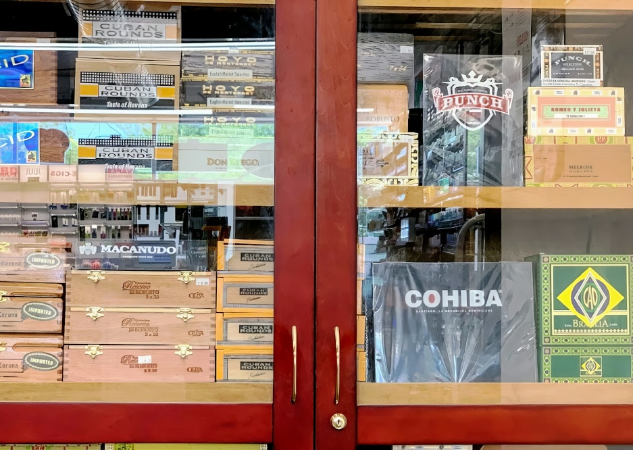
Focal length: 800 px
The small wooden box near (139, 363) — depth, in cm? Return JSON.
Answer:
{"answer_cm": 117.4}
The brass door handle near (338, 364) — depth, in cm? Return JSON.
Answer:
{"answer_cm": 110.4}
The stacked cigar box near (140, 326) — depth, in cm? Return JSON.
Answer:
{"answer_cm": 118.0}
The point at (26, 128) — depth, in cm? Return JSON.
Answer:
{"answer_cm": 120.7}
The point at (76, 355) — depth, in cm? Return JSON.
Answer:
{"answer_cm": 117.0}
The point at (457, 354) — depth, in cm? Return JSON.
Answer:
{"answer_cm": 121.8}
